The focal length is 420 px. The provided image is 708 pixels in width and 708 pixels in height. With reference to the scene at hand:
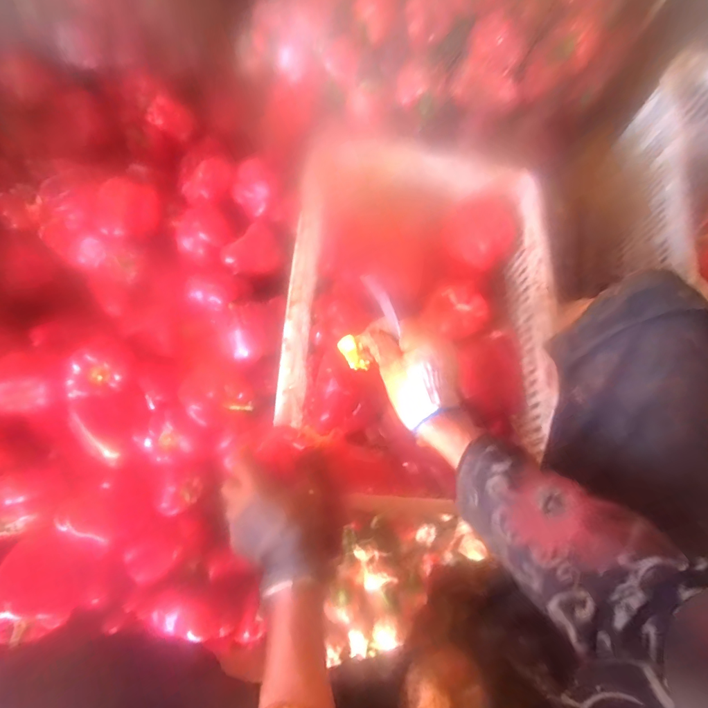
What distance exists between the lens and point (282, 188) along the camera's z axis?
0.82 m

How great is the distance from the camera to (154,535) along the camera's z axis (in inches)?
26.01

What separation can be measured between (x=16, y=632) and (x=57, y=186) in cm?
72.9

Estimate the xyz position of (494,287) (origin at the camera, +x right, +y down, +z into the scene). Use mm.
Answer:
(262, -124, 778)

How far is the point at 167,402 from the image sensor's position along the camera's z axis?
64.8 cm

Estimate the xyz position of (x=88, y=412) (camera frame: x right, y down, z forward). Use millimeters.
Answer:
(-400, 88, 630)

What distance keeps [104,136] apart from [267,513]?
92.7 centimetres

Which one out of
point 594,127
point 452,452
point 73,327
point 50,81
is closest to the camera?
point 452,452

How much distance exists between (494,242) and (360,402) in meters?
0.32

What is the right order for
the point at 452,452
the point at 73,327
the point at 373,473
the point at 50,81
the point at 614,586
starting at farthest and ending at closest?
the point at 50,81
the point at 73,327
the point at 373,473
the point at 452,452
the point at 614,586

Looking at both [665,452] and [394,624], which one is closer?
[665,452]

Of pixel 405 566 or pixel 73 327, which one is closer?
pixel 405 566

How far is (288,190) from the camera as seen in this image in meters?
0.81

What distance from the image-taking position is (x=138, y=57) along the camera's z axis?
93.5cm

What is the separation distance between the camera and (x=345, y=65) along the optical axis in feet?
2.53

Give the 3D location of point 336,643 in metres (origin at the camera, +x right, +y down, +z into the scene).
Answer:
(-0.026, 0.427, 0.617)

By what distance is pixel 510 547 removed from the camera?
337mm

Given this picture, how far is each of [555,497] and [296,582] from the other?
0.767 ft

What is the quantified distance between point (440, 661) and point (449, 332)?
1.275ft

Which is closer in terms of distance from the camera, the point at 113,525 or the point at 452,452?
the point at 452,452

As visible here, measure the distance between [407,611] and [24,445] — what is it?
639 millimetres

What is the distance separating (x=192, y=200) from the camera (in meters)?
0.82

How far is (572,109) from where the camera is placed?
114.2 cm
